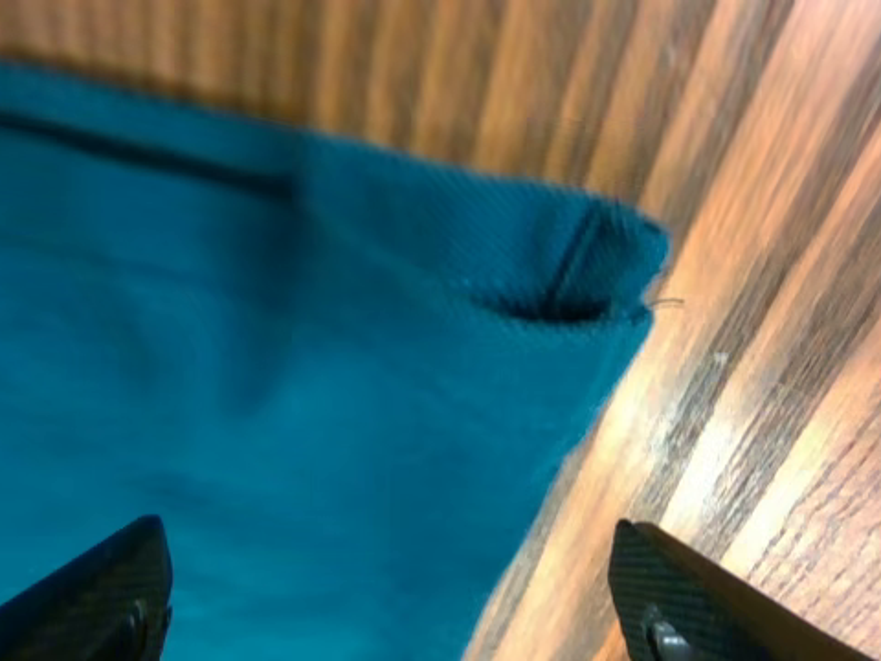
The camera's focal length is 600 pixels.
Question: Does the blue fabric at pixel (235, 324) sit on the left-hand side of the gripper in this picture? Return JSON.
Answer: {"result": true}

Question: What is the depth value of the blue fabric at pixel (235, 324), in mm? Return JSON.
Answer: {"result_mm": 102}

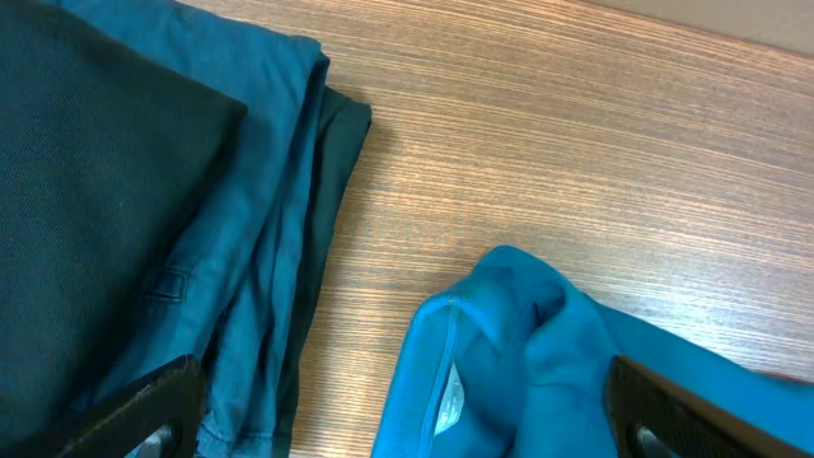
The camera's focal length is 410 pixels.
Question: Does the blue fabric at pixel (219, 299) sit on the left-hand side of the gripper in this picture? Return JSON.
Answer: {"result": true}

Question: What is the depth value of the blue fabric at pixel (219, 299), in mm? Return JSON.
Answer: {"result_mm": 190}

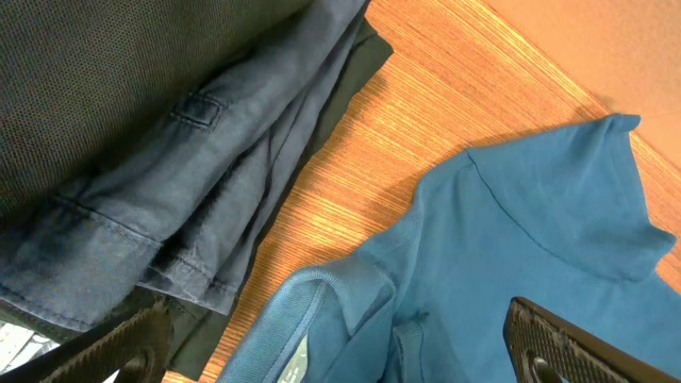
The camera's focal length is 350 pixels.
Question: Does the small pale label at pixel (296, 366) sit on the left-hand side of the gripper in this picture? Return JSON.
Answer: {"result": true}

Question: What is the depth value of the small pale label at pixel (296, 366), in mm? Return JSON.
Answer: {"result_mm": 232}

